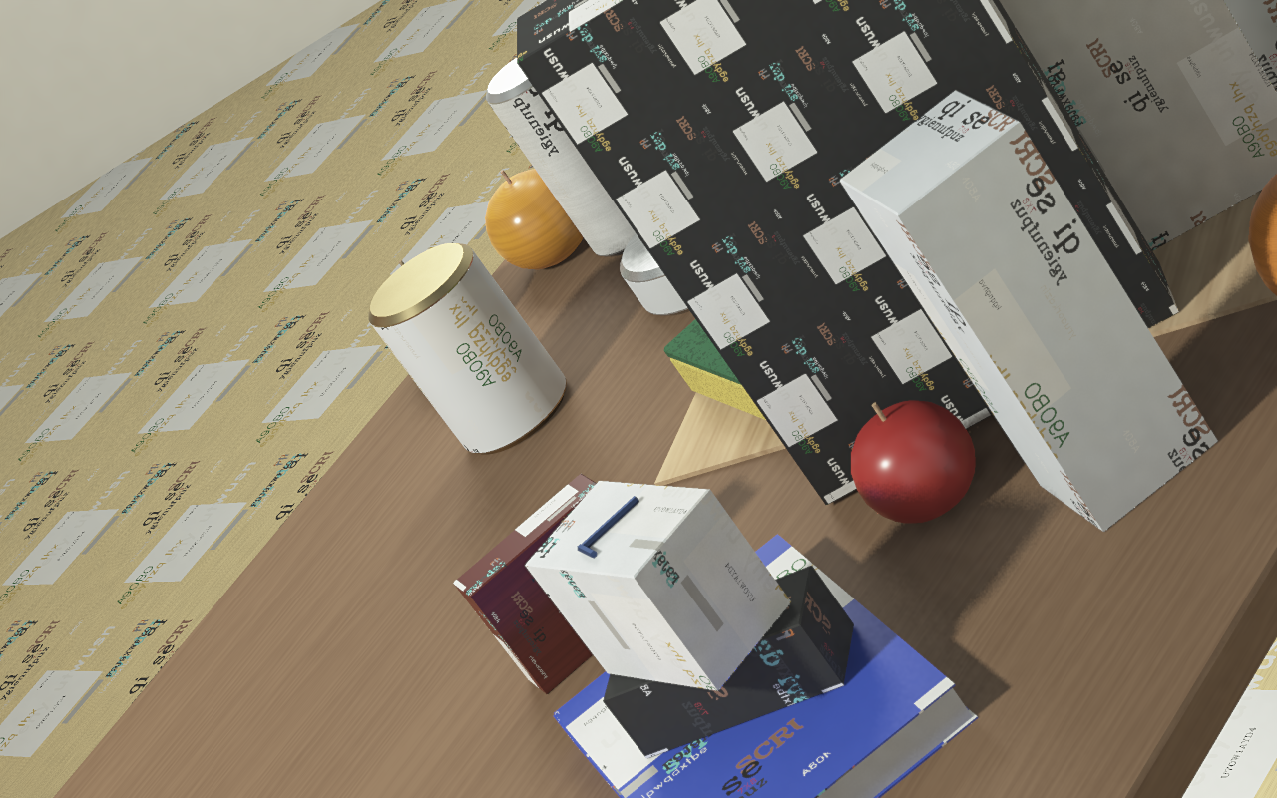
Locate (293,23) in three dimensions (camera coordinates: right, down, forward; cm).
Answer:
(-55.7, -60.7, 519.1)

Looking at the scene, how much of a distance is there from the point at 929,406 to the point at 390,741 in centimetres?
35.9

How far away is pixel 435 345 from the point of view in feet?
6.135

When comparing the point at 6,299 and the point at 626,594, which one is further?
the point at 6,299

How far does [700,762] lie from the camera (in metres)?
1.482

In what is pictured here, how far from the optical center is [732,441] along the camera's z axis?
1.752 meters

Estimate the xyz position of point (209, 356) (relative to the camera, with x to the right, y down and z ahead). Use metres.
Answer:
(-0.584, -0.058, 4.367)

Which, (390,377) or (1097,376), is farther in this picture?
(390,377)

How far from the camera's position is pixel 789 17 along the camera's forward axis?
151.2 cm

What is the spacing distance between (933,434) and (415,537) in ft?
1.445

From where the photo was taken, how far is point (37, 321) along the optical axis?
4.890 m

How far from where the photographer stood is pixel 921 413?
5.104 ft

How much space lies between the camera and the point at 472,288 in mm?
1871

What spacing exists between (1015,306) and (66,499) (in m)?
2.971

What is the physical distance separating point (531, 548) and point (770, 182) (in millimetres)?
231

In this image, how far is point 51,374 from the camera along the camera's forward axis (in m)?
4.668

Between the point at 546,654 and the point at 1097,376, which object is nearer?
the point at 1097,376
